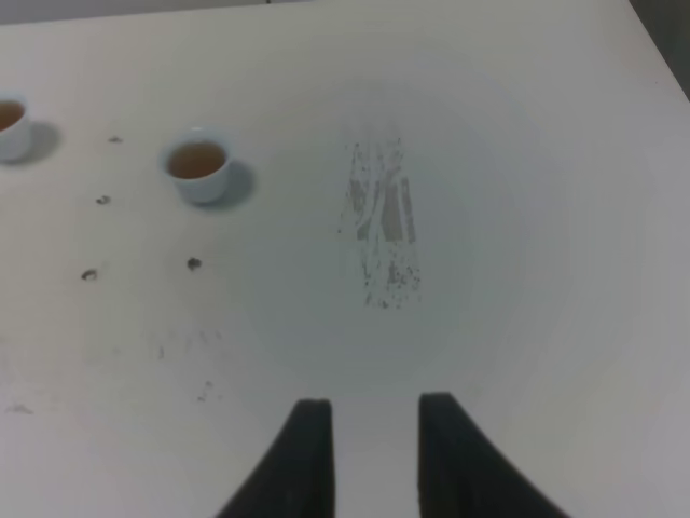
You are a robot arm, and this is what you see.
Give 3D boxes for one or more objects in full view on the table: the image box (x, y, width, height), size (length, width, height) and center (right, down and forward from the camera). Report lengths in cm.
- small white cup: [158, 127, 74, 77], [5.1, 4.5, 3.5], [-11.0, -6.3, 50.0] cm

